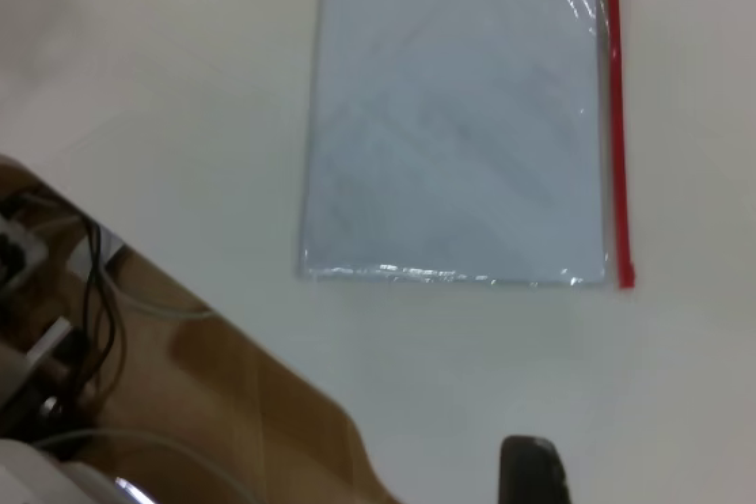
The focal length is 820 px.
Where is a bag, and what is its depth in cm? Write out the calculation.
Pixel: (458, 112)
Endpoints: (310, 111), (620, 111)
Size in the image = 620 - 310 = 310 px
True size ~ 23.3 cm
Depth = focal length * true size / size in the image = 820 * 23.3 / 310 = 61.6 cm
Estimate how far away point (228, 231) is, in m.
0.601
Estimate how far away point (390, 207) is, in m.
0.602
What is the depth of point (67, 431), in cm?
142.4
